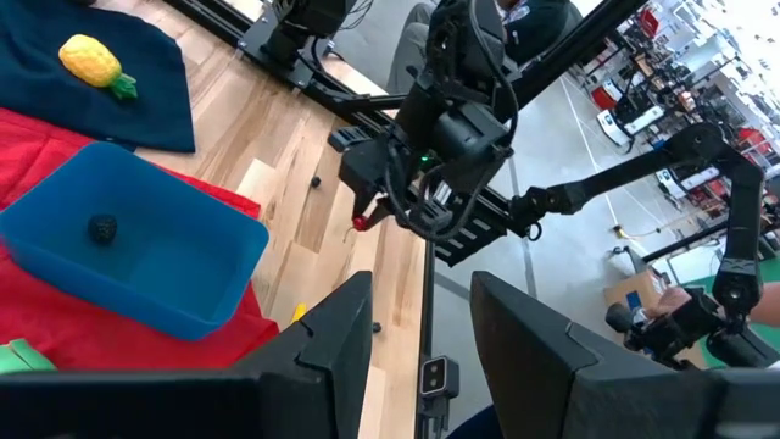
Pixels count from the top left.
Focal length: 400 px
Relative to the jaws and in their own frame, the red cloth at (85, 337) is twenty-seven centimetres to the left, fifteen centimetres down and nineteen centimetres forward.
